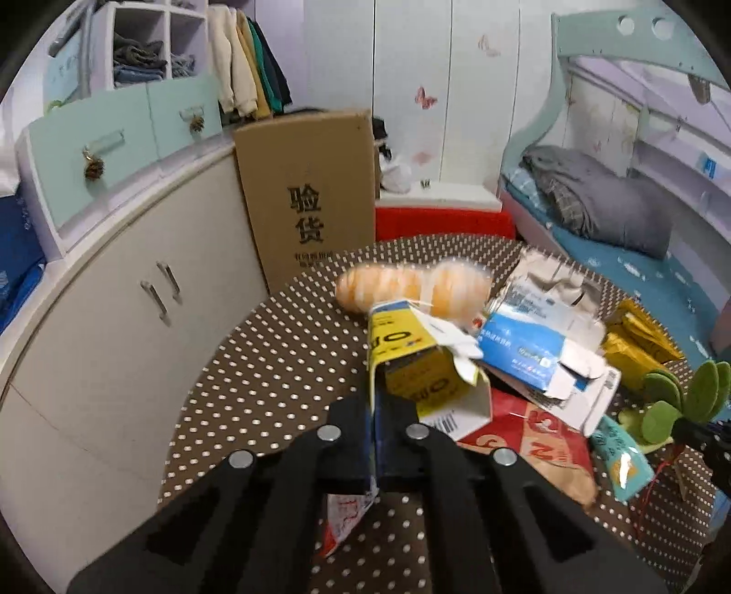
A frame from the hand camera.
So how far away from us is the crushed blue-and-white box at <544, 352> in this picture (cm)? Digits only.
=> 16.0
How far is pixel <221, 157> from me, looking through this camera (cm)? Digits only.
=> 70.2
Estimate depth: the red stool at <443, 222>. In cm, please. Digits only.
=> 130.5
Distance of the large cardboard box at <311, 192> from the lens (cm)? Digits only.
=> 86.2
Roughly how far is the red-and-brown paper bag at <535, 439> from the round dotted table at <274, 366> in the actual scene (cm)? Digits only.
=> 19.7
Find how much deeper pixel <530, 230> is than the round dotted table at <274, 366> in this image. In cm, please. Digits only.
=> 98.4
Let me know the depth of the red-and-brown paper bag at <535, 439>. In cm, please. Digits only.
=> 12.8
